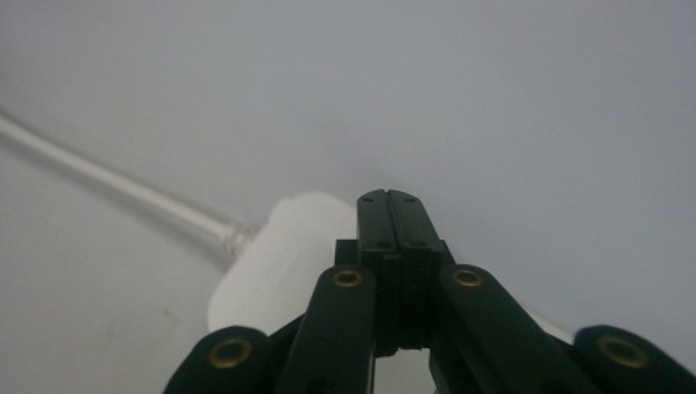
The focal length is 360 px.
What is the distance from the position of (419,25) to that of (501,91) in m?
0.069

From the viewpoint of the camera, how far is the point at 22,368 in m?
0.140

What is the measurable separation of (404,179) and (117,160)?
147 mm

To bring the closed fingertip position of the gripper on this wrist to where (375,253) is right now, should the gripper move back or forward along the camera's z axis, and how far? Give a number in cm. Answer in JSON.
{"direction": "back", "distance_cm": 3.6}

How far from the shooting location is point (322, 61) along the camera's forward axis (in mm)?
213

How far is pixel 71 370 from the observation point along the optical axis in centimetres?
14.0

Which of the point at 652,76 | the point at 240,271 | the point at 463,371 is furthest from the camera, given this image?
the point at 652,76

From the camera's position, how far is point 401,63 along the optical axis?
0.213 metres

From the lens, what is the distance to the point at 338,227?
0.439 ft

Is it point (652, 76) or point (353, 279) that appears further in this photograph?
point (652, 76)

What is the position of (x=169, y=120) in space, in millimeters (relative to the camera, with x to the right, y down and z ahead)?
(-97, -41, 194)

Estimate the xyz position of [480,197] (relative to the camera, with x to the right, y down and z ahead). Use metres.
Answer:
(0.065, 0.001, 0.174)

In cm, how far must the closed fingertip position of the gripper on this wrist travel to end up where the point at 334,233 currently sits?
2.6

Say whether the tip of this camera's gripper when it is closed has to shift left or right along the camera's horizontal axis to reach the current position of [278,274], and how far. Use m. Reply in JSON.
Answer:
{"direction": "left", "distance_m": 0.033}

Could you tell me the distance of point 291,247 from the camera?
0.130 m

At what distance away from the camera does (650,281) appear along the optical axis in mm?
157

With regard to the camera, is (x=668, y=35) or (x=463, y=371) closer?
(x=463, y=371)

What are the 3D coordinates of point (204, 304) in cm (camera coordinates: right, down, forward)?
(-6.1, 4.6, 15.1)

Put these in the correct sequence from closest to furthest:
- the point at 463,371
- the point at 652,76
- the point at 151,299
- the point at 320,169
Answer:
the point at 463,371 → the point at 151,299 → the point at 320,169 → the point at 652,76

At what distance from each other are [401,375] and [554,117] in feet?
0.525

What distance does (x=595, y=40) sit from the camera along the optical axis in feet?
0.727

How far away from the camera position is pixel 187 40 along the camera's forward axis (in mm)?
222

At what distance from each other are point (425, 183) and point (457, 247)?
0.035m

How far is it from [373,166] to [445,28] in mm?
114

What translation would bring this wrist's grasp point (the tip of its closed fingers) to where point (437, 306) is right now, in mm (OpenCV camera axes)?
(9, 15, -42)

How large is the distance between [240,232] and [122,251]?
63mm

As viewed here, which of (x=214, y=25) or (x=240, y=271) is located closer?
(x=240, y=271)
